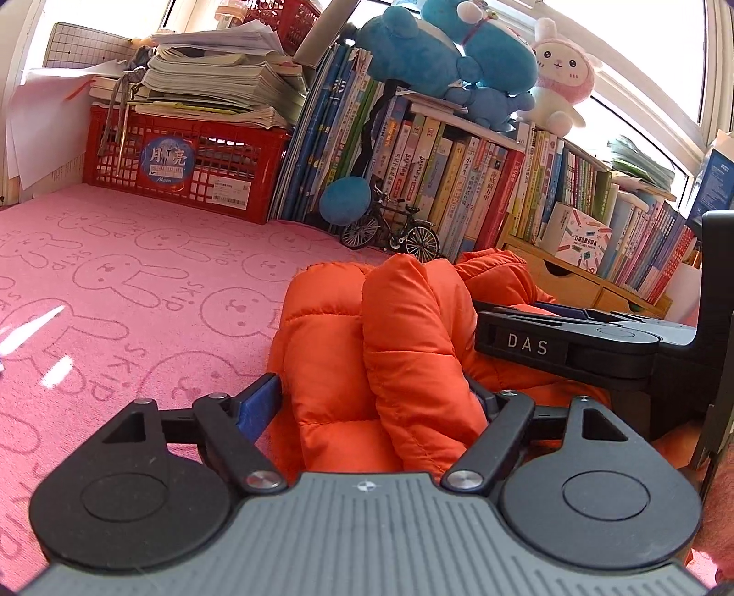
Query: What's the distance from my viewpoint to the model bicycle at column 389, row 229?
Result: 50.1 cm
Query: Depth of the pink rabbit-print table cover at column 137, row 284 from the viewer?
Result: 23.1 cm
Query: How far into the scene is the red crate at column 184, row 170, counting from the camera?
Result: 43.6 cm
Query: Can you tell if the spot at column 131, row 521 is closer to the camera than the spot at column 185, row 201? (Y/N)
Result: Y
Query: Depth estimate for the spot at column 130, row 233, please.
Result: 30.9 cm
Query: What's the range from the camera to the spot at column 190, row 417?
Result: 8.4 cm
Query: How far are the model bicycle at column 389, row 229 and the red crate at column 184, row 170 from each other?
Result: 32.6 cm
